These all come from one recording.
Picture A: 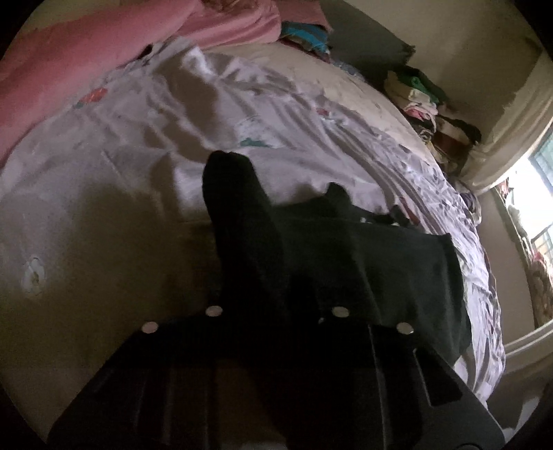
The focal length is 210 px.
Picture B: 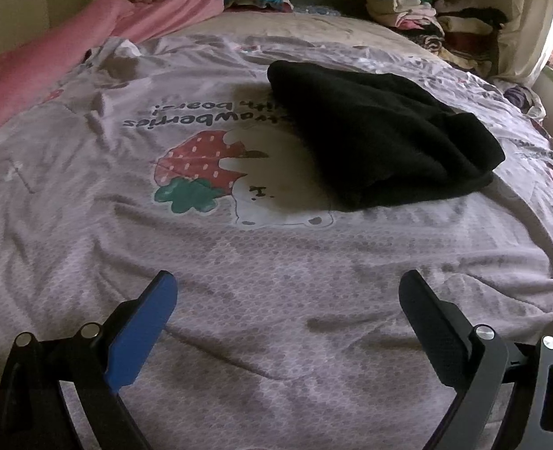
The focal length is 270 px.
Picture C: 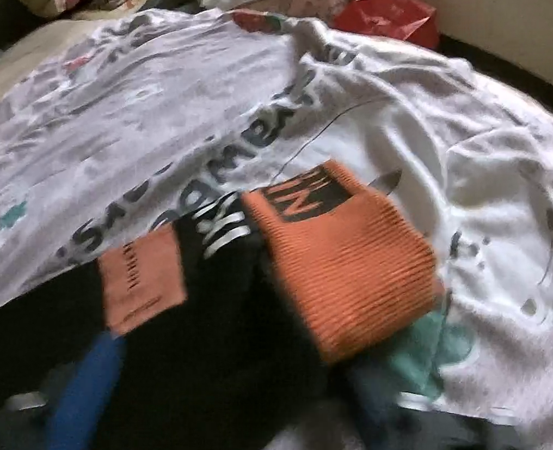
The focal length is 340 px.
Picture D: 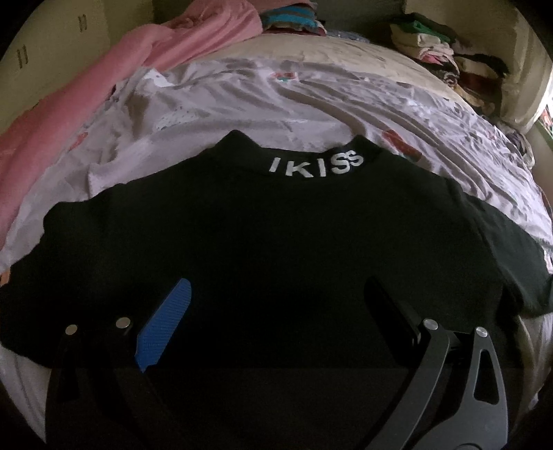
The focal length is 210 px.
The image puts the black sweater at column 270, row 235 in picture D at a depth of fourteen centimetres.
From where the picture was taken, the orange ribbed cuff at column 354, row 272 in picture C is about eleven centimetres away.
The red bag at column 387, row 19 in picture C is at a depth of ninety-eight centimetres.
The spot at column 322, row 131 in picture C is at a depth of seventeen centimetres.
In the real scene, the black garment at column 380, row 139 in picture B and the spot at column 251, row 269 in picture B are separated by thirteen centimetres, point to point.
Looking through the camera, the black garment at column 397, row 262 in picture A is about twenty-one centimetres away.
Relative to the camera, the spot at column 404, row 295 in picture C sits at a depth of ten centimetres.
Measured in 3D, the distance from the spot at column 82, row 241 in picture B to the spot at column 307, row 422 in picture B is nineteen centimetres.
